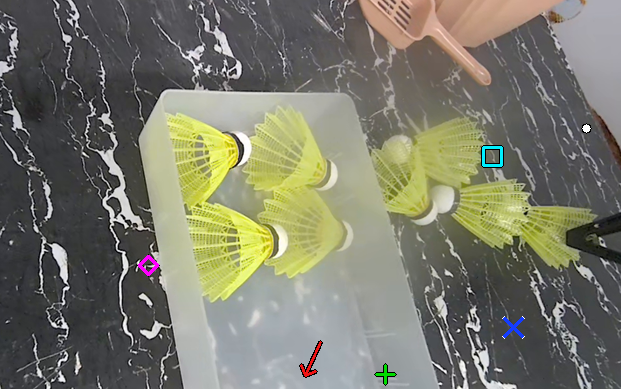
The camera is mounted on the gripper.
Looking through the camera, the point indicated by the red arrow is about 0.339m away.
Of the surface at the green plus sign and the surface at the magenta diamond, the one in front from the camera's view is the surface at the magenta diamond.
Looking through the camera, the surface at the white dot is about 0.737m away.
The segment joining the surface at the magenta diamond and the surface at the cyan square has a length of 0.435m.
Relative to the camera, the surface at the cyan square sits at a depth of 0.585m.
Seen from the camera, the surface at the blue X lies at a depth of 0.505m.
